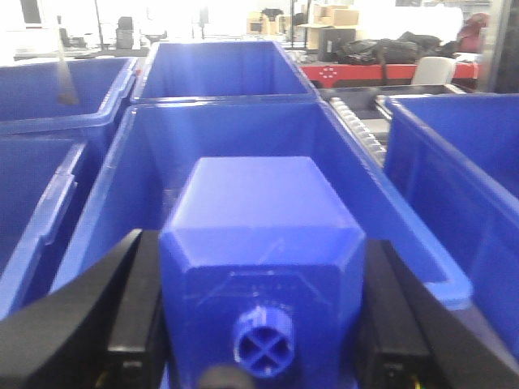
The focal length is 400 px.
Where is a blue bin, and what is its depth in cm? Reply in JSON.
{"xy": [209, 70], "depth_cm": 113.6}
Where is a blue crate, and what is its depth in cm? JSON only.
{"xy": [38, 161], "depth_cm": 59.3}
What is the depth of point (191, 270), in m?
0.074
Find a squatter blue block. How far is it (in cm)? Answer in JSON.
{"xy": [262, 245], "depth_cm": 7.8}
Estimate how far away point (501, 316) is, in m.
0.458
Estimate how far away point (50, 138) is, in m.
0.585
